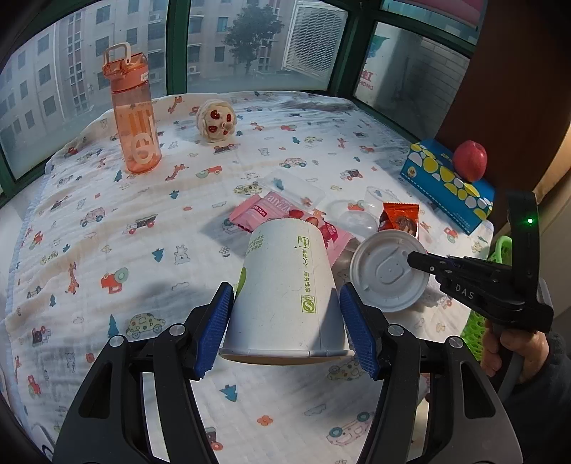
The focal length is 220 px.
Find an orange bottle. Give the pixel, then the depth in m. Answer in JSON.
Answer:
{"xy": [134, 118], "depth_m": 0.251}

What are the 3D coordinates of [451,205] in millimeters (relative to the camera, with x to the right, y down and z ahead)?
(346, -54, 367)

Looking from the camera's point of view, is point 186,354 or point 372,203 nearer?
point 186,354

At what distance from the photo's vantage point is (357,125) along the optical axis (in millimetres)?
599

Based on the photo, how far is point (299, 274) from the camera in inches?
4.56

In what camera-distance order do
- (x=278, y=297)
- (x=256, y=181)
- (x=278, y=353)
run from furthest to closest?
(x=256, y=181), (x=278, y=297), (x=278, y=353)

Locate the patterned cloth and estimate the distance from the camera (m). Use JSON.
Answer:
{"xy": [107, 221], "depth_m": 0.250}

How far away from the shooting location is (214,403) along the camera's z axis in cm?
15.1

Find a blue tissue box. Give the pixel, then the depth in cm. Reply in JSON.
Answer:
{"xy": [446, 182], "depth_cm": 35.3}

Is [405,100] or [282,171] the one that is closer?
[282,171]

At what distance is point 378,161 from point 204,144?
0.39 meters

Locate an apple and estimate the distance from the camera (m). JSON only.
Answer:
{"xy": [470, 161], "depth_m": 0.301}

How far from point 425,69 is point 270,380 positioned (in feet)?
4.70

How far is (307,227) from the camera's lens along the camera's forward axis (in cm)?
14.3

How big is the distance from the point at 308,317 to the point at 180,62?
0.62 meters

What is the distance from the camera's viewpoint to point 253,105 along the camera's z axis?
561 mm

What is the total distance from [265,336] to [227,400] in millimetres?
136

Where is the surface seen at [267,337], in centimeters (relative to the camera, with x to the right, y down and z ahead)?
(-0.9, 4.8, 9.1)

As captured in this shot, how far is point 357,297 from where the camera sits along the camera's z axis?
0.326 feet

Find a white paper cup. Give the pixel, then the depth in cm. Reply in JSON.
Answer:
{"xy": [282, 257], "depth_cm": 12.3}

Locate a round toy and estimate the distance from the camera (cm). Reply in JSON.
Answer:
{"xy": [216, 121], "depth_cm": 36.7}

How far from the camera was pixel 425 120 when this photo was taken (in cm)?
95.2

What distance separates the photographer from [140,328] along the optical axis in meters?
0.18
